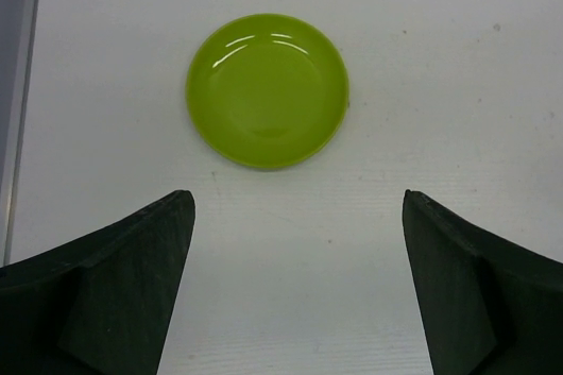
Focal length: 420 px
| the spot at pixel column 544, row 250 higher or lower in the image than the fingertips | lower |
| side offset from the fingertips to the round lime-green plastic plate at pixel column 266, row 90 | left: 3.8 centimeters |
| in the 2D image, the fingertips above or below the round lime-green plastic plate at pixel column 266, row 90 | below |
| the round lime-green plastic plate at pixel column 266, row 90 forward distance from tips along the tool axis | 21.1 centimeters |
